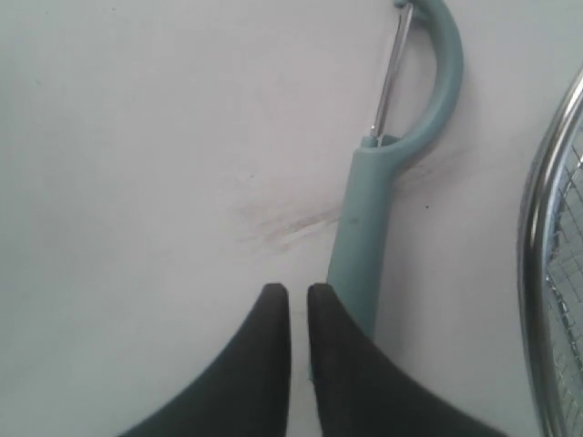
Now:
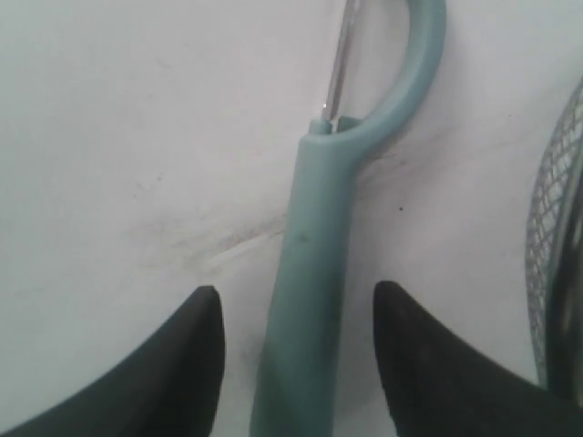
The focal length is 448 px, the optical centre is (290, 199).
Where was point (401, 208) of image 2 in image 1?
[427, 207]
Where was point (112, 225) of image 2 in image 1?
[215, 208]
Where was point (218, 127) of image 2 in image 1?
[294, 140]
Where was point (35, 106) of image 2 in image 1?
[171, 121]
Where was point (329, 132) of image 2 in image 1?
[375, 146]
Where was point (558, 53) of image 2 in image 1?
[551, 93]
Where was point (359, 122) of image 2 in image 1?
[398, 139]
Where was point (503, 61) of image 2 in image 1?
[508, 98]
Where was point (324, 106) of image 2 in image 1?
[373, 127]
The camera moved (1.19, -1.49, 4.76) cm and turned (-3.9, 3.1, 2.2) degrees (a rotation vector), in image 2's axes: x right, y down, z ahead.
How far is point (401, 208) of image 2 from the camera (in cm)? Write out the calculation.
In image 1: (427, 207)
Lens distortion: small
Corrected for the turn = (427, 207) rotated by (3.9, -3.1, -2.2) degrees = (401, 172)
Disparity in y = 172 − 208 = -36 px
Pixels from centre = 172 − 199 = -27 px
Depth = (focal length × move down − pixels from centre × move ahead) / disparity = (448 × (-1.49) − (-27) × 4.76) / (-36) = (-667.52 − (-128.52)) / (-36) = -539 / (-36) = 15.0 cm
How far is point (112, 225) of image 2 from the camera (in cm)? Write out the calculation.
In image 1: (215, 208)
Lens distortion: small
Corrected for the turn = (215, 208) rotated by (3.9, -3.1, -2.2) degrees = (190, 181)
Disparity in x = 190 − 112 = 78 px
Pixels from centre = 190 − 290 = -100 px
Depth = (focal length × move right − pixels from centre × move ahead) / disparity = (448 × 1.19 − (-100) × 4.76) / 78 = (533.12 − (-476)) / 78 = 1009.12 / 78 = 12.9 cm
